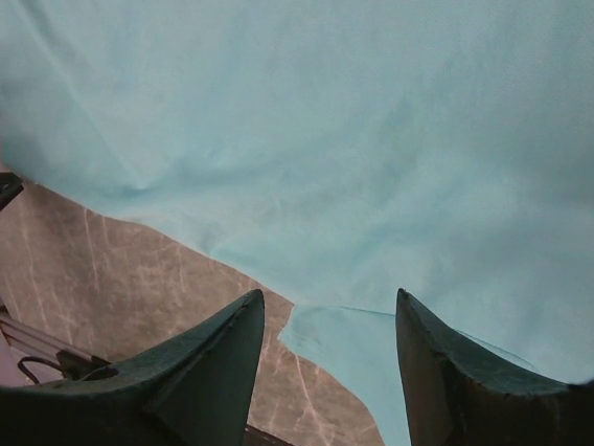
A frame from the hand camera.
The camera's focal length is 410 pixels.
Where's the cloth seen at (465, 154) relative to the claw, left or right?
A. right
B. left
A
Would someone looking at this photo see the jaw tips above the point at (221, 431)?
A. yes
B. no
A
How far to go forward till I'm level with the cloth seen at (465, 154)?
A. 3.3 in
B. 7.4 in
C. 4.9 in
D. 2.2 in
A
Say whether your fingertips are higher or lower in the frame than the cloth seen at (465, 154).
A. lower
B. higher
A
